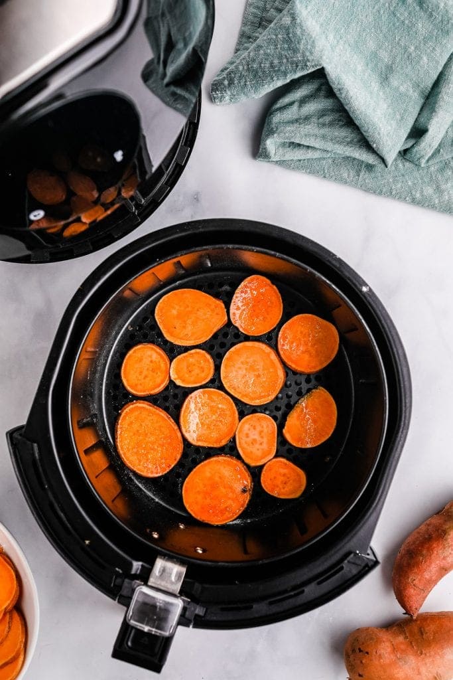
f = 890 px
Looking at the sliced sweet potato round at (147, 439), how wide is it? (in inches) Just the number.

2.3

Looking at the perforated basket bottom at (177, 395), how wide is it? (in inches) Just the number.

7.6

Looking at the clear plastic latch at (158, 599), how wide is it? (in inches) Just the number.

1.3

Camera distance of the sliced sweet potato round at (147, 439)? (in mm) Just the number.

676

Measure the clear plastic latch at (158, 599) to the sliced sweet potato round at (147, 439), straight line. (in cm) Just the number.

13.7

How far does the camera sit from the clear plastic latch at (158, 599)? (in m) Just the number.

0.576

